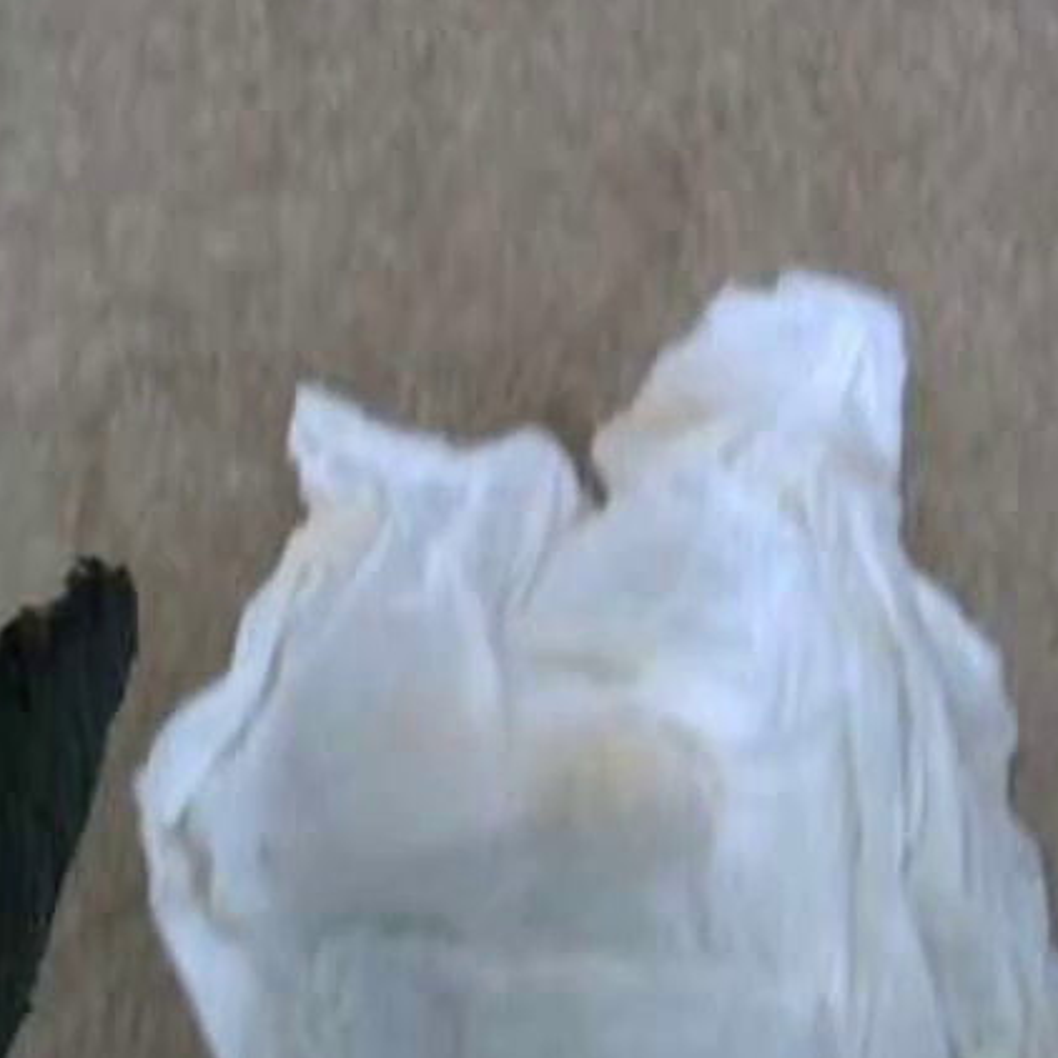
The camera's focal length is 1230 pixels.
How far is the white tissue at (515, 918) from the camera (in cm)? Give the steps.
Actual span ≈ 10.2 cm
Opposite edges: (187, 996), (1014, 800)
Apparent span = √((1014 − 187)² + (996 − 800)²) = 850 px
Depth = focal length × actual span / apparent span = 1230 × 10.2 / 850 = 14.8 cm
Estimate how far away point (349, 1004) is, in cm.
14.2
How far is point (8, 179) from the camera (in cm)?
17.3
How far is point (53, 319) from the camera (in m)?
0.17
